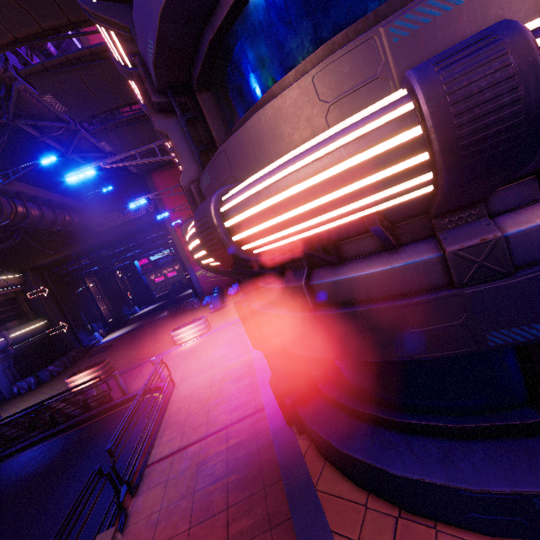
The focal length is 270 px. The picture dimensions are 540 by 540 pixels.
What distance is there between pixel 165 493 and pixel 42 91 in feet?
47.6

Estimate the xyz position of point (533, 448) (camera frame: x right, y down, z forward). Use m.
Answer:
(2.99, 2.03, 3.06)

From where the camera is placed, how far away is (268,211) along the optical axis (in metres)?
2.41

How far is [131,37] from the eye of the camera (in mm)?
4812

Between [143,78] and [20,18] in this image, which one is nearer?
[143,78]

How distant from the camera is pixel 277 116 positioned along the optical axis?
274 cm

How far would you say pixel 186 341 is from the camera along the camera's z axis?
15.8 metres

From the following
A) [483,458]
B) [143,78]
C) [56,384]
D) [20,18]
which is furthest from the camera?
[56,384]

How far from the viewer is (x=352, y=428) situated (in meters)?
4.33

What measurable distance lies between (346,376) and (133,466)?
5.49 m

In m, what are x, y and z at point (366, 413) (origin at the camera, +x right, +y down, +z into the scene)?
(1.51, 2.23, 4.21)

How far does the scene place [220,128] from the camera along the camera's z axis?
460cm

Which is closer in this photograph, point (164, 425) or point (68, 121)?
point (164, 425)

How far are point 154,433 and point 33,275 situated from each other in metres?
26.3

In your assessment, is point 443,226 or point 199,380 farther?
point 199,380

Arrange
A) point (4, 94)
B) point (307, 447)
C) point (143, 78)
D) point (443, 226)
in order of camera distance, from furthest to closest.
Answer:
point (4, 94) > point (307, 447) > point (143, 78) > point (443, 226)

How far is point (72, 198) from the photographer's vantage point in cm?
2316

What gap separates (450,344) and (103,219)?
94.2 ft

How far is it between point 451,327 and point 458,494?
6.99ft

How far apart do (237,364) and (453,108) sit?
9.96 meters

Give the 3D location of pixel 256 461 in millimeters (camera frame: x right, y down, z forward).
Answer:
(-264, 3860, 5453)

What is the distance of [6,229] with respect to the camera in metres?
23.2

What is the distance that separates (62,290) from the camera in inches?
1142
